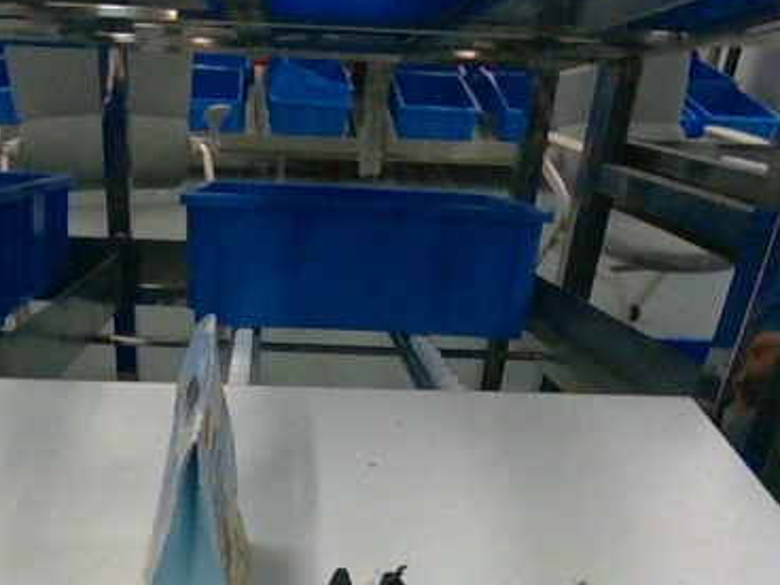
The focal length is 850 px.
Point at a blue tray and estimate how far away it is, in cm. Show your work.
Location: (282, 255)
Endpoints: (189, 250), (532, 267)
Apparent span = sqrt((532 - 189)^2 + (267 - 250)^2) = 343 px
Actual span ≈ 42.4 cm
Depth = focal length * actual span / apparent span = 850 * 42.4 / 343 = 105.1 cm
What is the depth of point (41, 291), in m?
1.185
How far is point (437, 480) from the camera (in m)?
0.597
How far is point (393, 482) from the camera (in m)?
0.592
